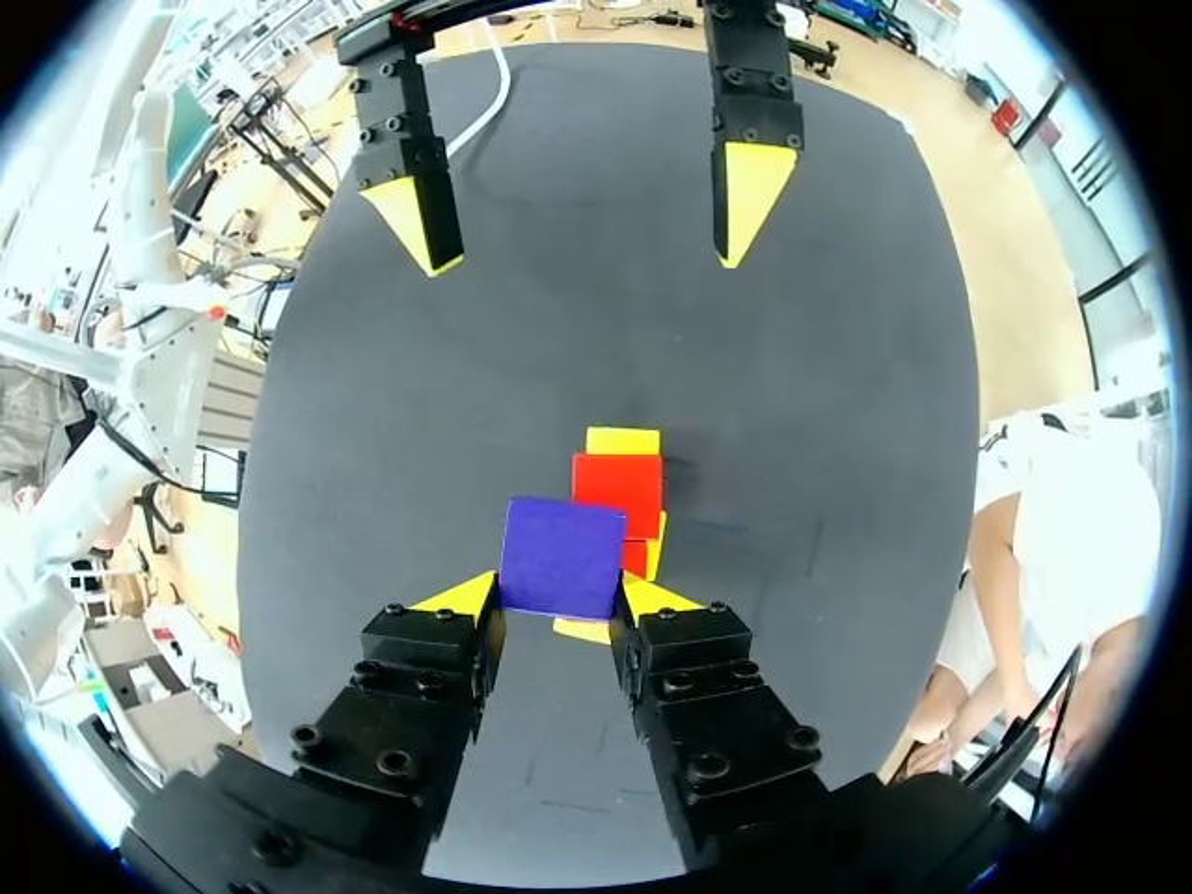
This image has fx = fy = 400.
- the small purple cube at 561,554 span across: 2.8 cm.
